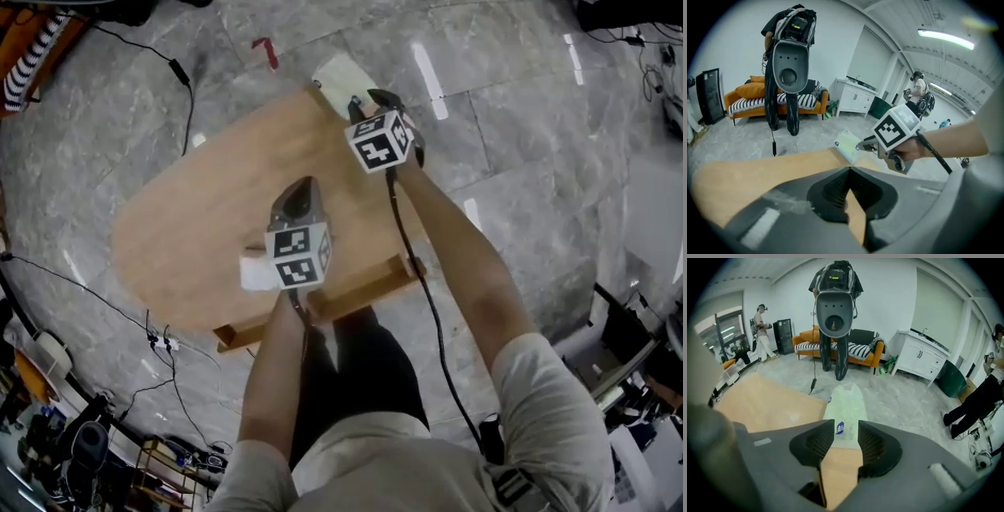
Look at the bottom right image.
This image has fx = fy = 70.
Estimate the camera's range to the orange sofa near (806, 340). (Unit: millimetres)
The orange sofa near (806, 340) sits about 1125 millimetres away.

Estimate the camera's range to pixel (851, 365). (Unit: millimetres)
Pixel (851, 365) sits about 1398 millimetres away.

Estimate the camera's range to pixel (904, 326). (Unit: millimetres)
Pixel (904, 326) sits about 992 millimetres away.

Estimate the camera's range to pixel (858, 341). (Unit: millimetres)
Pixel (858, 341) sits about 1344 millimetres away.

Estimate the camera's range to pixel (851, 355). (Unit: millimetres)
Pixel (851, 355) sits about 1039 millimetres away.

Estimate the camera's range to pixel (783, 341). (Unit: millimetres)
Pixel (783, 341) sits about 1613 millimetres away.

